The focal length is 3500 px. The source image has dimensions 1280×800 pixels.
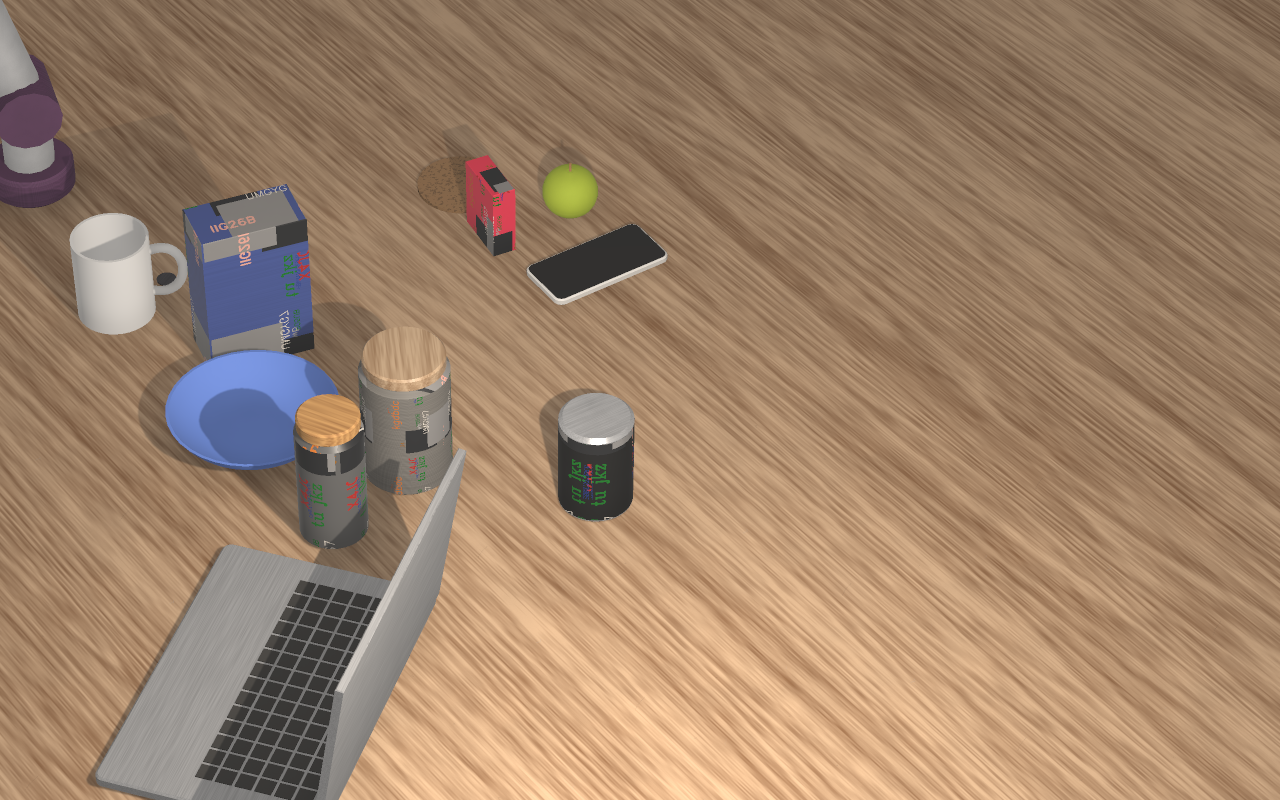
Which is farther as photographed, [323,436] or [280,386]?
[280,386]

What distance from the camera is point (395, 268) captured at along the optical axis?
3707 millimetres

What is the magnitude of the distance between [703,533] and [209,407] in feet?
1.72

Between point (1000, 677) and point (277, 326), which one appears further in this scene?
point (277, 326)

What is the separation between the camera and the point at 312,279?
12.111 feet

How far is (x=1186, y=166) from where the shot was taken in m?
3.86

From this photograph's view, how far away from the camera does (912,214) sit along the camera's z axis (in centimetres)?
379.0

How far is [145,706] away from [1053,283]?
109.7 cm

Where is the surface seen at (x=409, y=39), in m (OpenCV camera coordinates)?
(-0.264, -0.414, 4.013)

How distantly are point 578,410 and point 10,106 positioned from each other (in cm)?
74.6

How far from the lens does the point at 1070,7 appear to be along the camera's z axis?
408.2 centimetres

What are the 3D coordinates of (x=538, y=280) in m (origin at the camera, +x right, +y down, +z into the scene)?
(-0.107, -0.126, 3.684)

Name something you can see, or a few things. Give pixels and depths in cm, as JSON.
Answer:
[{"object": "phone", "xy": [596, 264], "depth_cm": 370.5}, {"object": "mug", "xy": [118, 272], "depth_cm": 356.7}]

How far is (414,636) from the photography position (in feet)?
10.73

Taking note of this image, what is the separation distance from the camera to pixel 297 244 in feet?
11.52

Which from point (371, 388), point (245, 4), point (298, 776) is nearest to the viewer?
point (298, 776)

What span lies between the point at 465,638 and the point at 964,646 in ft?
1.55

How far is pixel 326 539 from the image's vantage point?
11.066 feet
